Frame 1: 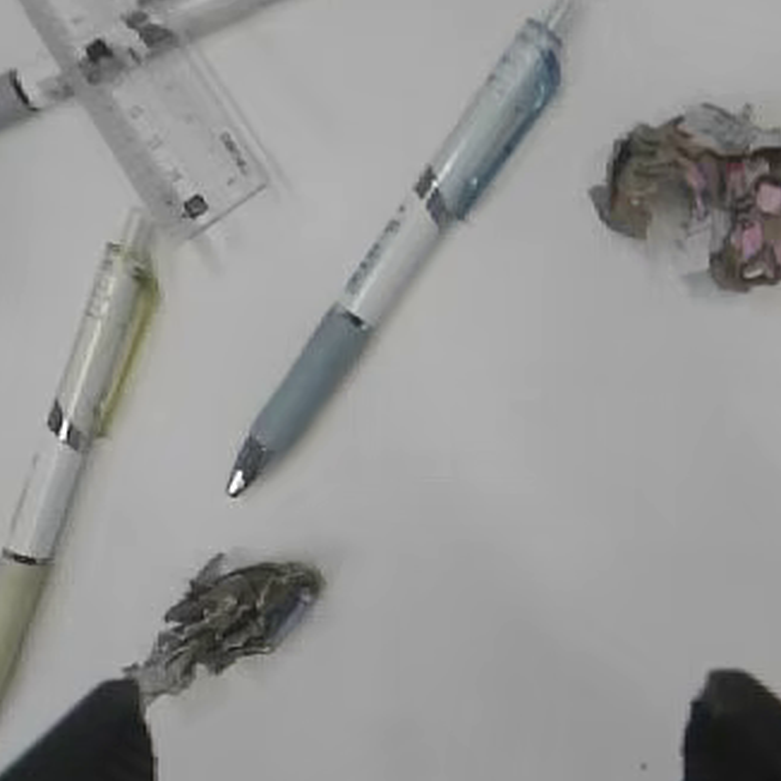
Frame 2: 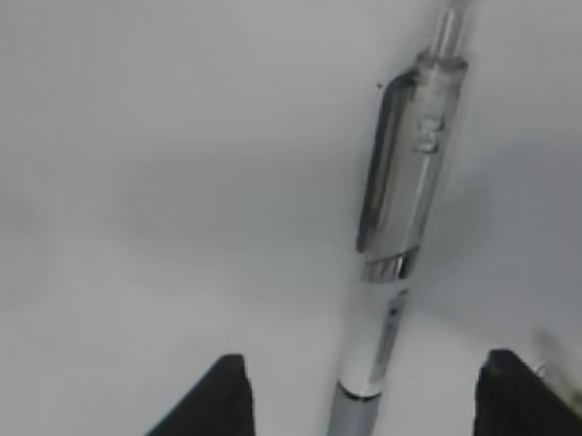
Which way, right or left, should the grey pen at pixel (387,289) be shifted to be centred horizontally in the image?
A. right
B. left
B.
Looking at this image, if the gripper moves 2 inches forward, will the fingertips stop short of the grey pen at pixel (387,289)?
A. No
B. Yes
A.
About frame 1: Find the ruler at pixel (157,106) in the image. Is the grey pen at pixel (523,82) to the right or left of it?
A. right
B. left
A.
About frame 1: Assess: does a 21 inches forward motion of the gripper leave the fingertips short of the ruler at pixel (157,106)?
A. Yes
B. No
B.
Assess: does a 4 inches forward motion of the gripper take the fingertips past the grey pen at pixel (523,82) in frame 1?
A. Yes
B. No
B.
